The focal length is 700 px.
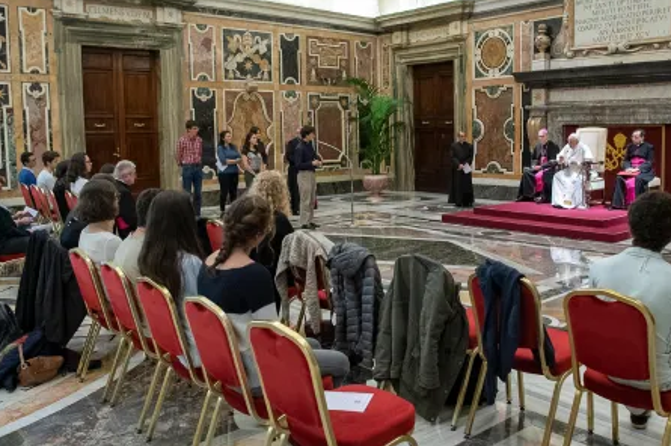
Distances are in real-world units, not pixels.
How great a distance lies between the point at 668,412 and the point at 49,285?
10.8ft

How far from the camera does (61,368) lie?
4262mm

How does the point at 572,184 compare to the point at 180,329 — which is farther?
the point at 572,184

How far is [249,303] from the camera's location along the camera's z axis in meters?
2.75

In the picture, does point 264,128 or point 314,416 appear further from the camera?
point 264,128

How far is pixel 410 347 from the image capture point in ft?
10.6

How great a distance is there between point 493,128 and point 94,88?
6.93 metres

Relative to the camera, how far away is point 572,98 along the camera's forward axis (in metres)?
11.2

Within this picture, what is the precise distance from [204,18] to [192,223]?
9.53 m

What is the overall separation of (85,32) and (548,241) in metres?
7.61

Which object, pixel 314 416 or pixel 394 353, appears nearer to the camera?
pixel 314 416

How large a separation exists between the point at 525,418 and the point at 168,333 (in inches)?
68.4

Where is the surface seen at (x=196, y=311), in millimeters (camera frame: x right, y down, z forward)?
(-505, 321, 2602)

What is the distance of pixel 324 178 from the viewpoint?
14.1m

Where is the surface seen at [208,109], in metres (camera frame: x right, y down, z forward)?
(-2.20, -1.99, 12.22)

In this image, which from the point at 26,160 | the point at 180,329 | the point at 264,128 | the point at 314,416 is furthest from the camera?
the point at 264,128

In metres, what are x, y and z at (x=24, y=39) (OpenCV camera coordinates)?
(-4.55, -2.70, 10.40)

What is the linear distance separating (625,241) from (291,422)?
675 centimetres

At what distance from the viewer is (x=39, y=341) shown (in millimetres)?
4145

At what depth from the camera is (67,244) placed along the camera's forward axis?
453 centimetres

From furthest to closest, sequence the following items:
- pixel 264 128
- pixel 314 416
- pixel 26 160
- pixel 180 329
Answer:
pixel 264 128, pixel 26 160, pixel 180 329, pixel 314 416

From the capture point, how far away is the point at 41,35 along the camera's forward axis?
10.5 meters

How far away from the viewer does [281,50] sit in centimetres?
1301
